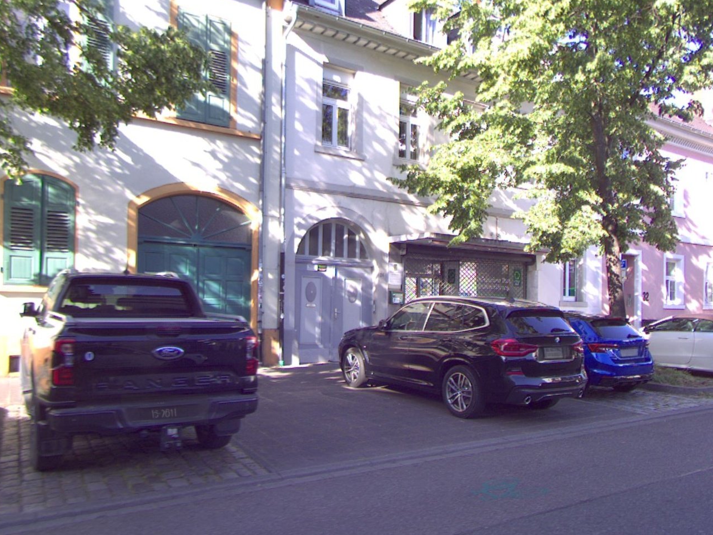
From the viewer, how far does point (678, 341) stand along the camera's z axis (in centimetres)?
1313

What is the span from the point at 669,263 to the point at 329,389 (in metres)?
19.1

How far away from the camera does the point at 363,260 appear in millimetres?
14667

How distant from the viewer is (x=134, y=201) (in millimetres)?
11376

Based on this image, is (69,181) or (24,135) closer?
(24,135)

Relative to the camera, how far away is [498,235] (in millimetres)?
15131

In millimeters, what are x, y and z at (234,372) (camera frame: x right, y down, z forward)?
(-1107, 915, 4871)

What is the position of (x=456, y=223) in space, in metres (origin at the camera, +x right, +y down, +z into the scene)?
(2.39, -1.02, 13.41)

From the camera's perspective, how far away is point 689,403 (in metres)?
9.00

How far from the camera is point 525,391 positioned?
727 cm

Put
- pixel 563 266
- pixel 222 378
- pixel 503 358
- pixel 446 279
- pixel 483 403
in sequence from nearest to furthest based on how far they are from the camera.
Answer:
1. pixel 222 378
2. pixel 503 358
3. pixel 483 403
4. pixel 446 279
5. pixel 563 266

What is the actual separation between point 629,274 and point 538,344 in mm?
15997

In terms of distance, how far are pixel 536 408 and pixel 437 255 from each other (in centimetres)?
855

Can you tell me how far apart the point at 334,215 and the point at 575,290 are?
9953 millimetres

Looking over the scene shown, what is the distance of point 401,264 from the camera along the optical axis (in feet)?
49.0

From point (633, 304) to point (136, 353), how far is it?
20806 millimetres

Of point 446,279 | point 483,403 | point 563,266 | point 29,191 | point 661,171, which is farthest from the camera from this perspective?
point 563,266

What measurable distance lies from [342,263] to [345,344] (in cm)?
434

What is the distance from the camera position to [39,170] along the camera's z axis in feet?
34.0

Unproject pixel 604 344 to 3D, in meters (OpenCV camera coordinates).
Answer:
(4.22, 1.27, 9.46)

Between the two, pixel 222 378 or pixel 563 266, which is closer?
pixel 222 378

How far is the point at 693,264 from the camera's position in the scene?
23.5 meters

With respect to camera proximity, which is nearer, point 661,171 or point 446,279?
point 661,171
